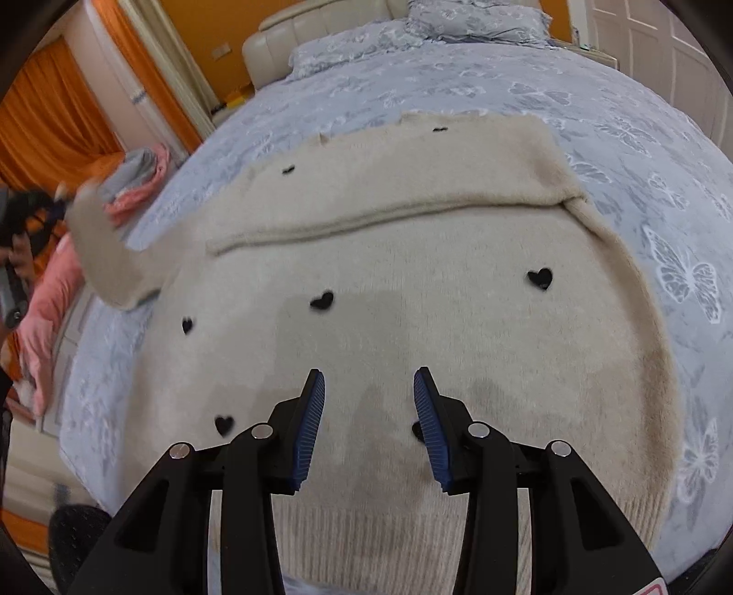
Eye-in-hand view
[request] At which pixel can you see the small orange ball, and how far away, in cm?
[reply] small orange ball not visible
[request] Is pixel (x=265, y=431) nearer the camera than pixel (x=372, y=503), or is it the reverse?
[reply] pixel (x=265, y=431)
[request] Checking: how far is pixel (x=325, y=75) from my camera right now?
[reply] 87.9 cm
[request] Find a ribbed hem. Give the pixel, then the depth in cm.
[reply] (x=366, y=539), 13.3 cm
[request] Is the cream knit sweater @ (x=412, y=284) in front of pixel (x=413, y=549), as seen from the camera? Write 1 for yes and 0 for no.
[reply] 0
